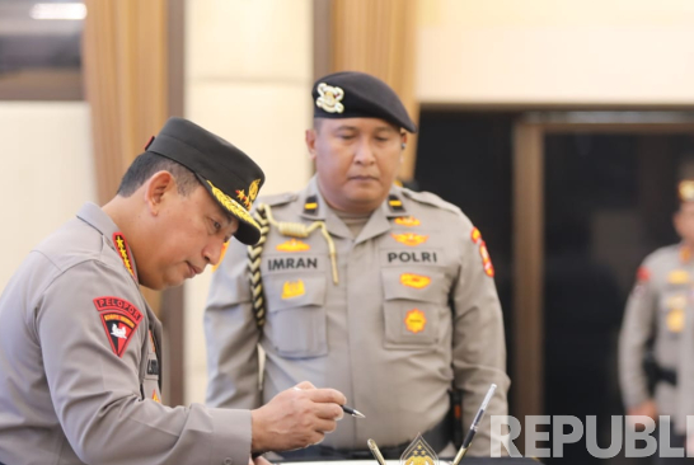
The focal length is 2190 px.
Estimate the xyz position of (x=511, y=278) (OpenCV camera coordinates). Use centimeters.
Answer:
(78, 22, 1042)

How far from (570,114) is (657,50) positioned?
0.68m

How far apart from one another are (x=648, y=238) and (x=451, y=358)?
5055 millimetres

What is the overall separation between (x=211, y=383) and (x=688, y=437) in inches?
151

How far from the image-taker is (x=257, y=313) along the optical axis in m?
5.38

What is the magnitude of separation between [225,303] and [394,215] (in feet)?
1.72

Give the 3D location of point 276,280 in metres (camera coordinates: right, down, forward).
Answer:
(-0.17, 0.12, 5.32)

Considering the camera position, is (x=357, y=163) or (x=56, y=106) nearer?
(x=357, y=163)

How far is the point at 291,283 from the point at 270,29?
3.95 m

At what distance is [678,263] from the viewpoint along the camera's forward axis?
966cm

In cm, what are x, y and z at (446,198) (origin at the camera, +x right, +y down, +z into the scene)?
(48, -16, 1053)

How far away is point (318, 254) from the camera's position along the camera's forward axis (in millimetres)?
5388

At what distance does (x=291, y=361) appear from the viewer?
525 centimetres

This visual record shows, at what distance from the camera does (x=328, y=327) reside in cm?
525

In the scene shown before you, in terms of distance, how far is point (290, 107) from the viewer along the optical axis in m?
9.11

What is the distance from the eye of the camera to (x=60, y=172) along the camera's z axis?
9.31m

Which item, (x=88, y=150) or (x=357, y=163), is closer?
(x=357, y=163)

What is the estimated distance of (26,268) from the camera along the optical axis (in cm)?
356

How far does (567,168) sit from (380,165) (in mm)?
5044

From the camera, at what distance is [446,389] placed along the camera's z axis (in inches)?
211
